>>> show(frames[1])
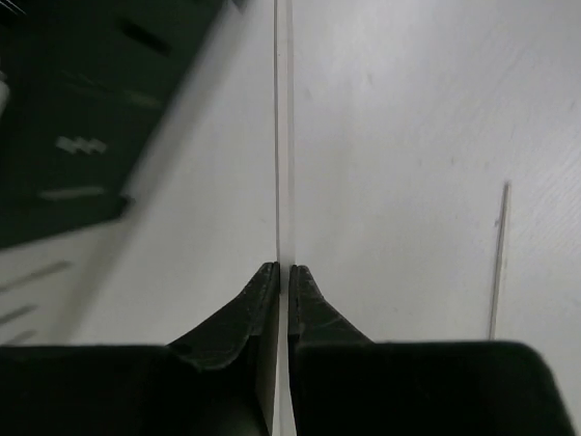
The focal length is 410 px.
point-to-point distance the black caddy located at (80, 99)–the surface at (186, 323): 18.5 cm
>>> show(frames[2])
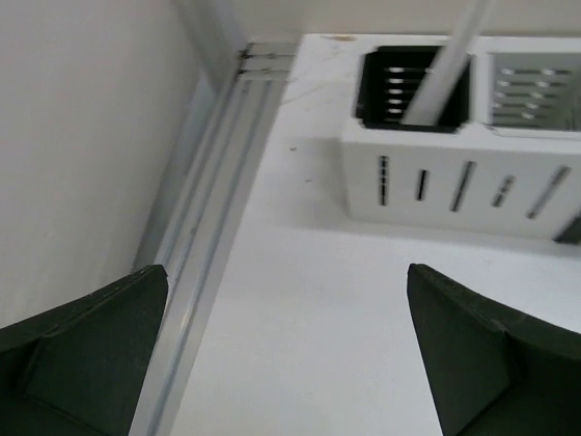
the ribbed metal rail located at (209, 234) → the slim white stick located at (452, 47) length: 29.7 cm
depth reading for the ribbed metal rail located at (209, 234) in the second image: 45.2 cm
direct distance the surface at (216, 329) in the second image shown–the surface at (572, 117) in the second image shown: 35.9 cm
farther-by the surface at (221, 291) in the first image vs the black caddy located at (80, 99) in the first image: 11.9 cm
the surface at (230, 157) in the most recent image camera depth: 50.0 cm
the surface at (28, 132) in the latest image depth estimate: 35.4 cm
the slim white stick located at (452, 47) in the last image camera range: 30.9 cm
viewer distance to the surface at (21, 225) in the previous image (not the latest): 19.9 cm
